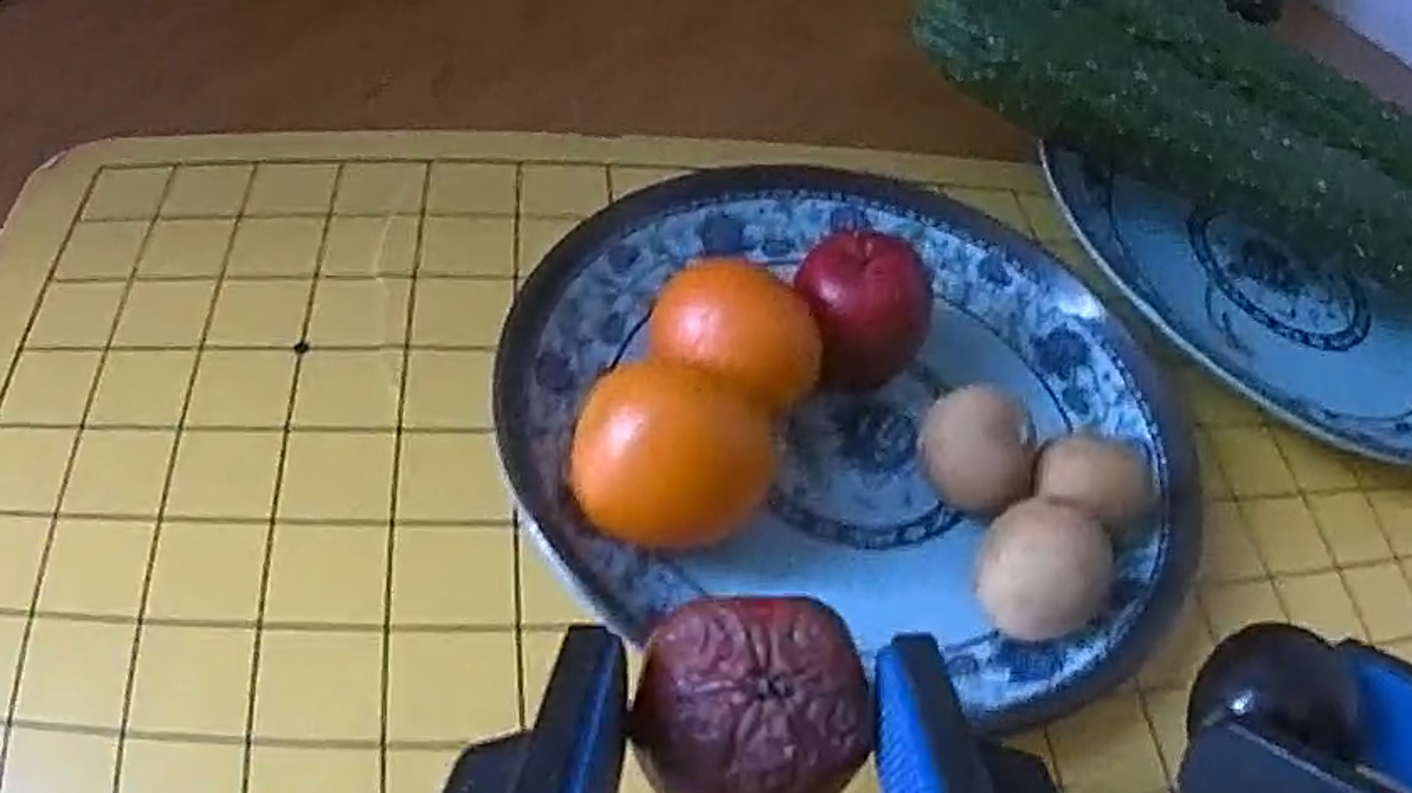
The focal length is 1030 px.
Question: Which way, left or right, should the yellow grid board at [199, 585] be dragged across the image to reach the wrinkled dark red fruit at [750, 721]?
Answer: Right.

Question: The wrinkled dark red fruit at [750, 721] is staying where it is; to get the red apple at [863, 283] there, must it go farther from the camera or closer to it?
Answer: Closer.

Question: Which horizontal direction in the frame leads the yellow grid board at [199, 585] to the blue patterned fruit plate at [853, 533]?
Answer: Right.

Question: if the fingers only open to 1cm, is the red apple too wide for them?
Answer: Yep.

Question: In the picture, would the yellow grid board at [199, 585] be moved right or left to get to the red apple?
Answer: Right.

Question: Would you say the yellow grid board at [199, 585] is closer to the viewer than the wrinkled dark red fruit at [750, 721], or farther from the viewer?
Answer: Farther.

